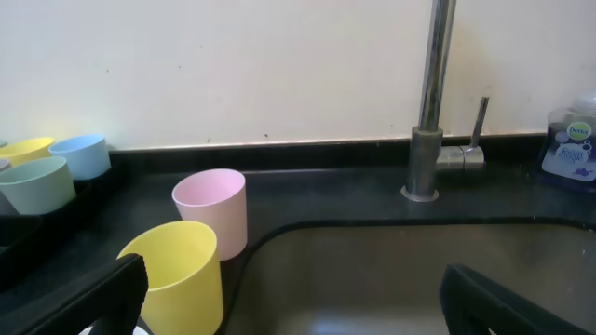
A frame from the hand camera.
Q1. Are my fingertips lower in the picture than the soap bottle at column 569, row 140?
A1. yes

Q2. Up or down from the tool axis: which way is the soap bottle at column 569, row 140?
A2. down

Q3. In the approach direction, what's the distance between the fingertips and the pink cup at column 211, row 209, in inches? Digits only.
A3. 6.2

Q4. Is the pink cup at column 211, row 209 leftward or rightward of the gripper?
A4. left

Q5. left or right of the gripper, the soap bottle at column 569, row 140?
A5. right

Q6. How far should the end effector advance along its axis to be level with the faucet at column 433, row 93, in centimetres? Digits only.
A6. 27.2

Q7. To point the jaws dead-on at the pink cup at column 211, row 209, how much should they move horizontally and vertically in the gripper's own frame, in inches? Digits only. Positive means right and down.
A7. (-3.2, +3.6)

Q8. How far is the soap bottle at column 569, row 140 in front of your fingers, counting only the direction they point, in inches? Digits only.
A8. 11.3

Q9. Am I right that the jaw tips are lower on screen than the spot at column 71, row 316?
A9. no

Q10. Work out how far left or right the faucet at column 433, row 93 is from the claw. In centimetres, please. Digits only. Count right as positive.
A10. +14.9

